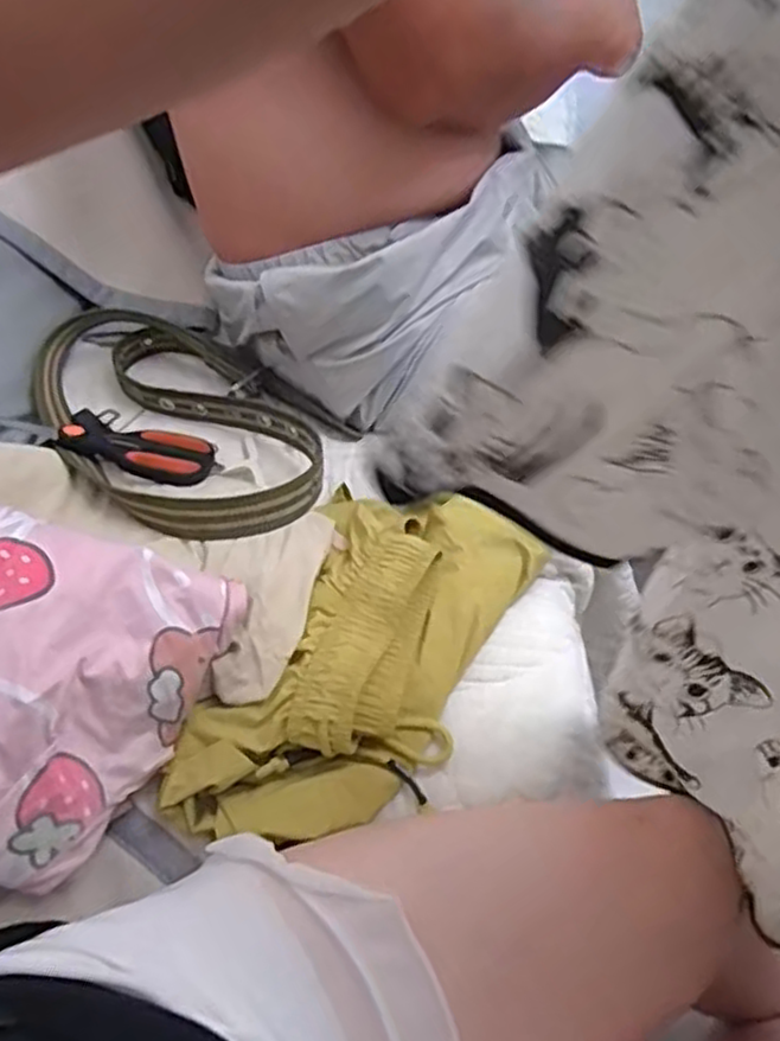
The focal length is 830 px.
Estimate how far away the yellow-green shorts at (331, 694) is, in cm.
60.7
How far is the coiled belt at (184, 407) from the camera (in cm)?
73.6
